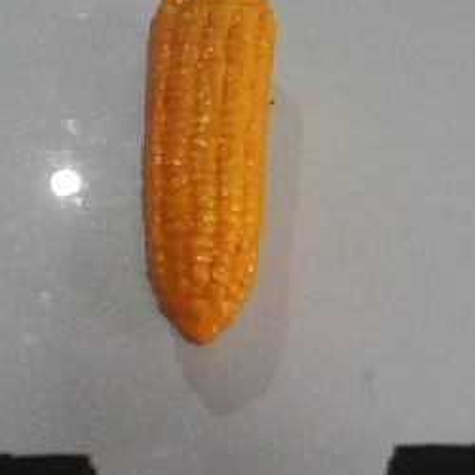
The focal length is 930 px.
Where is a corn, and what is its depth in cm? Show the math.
Location: (213, 25)
Opposite edges: (145, 154), (264, 163)
Size in pixels = sqrt((264 - 145)^2 + (163 - 154)^2) = 119 px
Physical size: about 4.0 cm
Depth = focal length * physical size / size in pixels = 930 * 4.0 / 119 = 31.3 cm
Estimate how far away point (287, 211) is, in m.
0.342
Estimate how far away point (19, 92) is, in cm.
36.9
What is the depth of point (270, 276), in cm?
33.1
